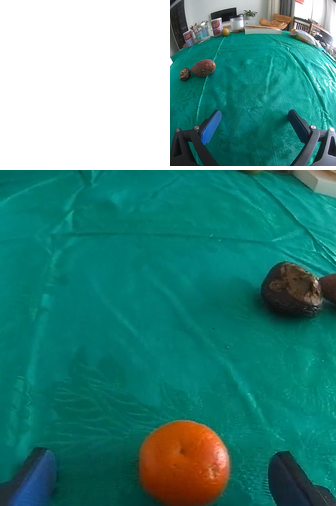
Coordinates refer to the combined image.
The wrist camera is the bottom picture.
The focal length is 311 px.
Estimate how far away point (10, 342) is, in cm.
15.4
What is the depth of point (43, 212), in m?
0.248
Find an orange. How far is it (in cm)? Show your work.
Pixel: (184, 465)
Opposite edges: (137, 465), (230, 465)
Size in pixels = 230 - 137 = 93 px
Actual size ≈ 3.2 cm
Distance = focal length * actual size / size in pixels = 311 * 3.2 / 93 = 10.7 cm
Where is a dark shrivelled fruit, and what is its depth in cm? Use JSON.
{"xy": [292, 288], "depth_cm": 17.0}
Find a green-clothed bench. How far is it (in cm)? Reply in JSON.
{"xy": [164, 288], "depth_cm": 18.9}
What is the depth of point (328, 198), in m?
0.379
